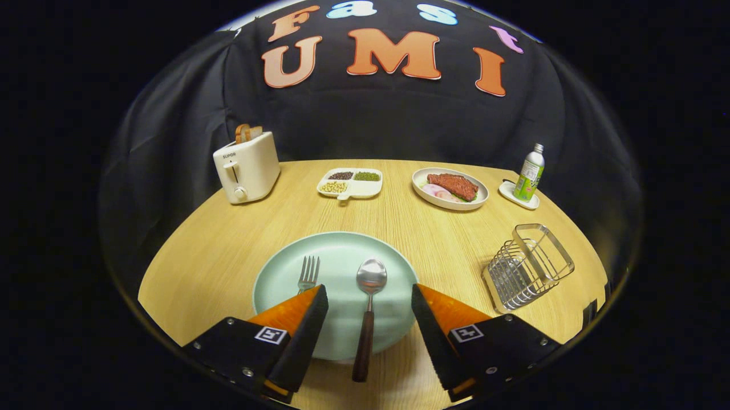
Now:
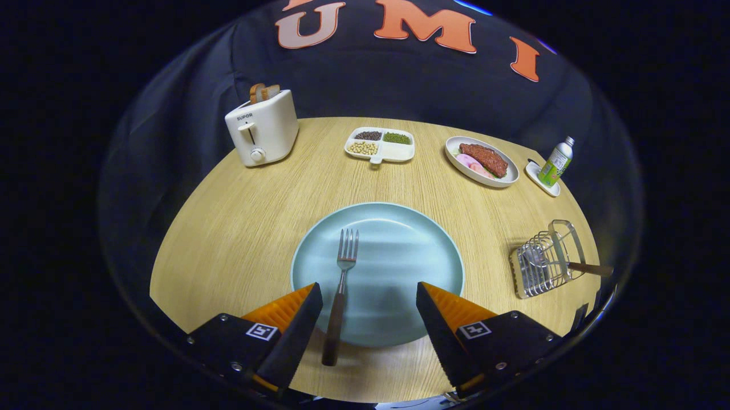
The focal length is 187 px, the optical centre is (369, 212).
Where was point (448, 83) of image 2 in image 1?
[416, 118]
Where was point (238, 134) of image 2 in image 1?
[224, 172]
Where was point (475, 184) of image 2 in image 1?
[443, 211]
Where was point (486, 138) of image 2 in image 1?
[458, 166]
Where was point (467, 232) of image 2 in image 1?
[431, 255]
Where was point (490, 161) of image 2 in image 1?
[458, 187]
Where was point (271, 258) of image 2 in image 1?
[242, 281]
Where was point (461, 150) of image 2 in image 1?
[428, 181]
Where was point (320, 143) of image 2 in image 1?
[298, 184]
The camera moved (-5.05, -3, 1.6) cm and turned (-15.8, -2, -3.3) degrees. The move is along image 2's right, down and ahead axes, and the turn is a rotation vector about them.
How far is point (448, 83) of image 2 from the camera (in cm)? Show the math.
Same point in image 1: (416, 118)
Lens distortion: too large to triangulate
Depth ≈ 44.9 cm
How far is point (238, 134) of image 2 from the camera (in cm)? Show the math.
Same point in image 1: (224, 172)
Lens distortion: too large to triangulate
Depth ≈ 28.6 cm
